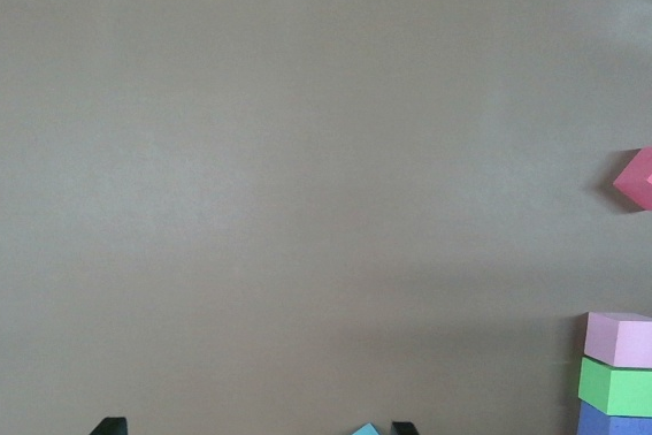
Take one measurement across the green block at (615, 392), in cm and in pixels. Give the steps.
Real size: about 6.2 cm
Edge pixels: (613, 414), (619, 367)
Size in the image = sqrt((619 - 613)^2 + (414 - 367)^2) = 47 px
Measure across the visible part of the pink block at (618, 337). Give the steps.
Real size: about 6.8 cm
Edge pixels: (618, 313), (618, 366)
Size in the image = 366 - 313 = 53 px
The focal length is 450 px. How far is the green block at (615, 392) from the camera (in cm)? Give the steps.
Distance from the camera = focal length * real size / size in the image = 450 * 6.2 / 47 = 59.4 cm
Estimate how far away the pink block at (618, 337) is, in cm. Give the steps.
Distance from the camera = focal length * real size / size in the image = 450 * 6.8 / 53 = 57.7 cm
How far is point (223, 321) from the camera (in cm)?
63.1
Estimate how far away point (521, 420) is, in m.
0.636
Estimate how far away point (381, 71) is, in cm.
59.0
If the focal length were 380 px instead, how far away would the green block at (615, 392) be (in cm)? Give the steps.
Distance from the camera = focal length * real size / size in the image = 380 * 6.2 / 47 = 50.1 cm
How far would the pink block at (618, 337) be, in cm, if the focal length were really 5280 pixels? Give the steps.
Distance from the camera = focal length * real size / size in the image = 5280 * 6.8 / 53 = 677.4 cm
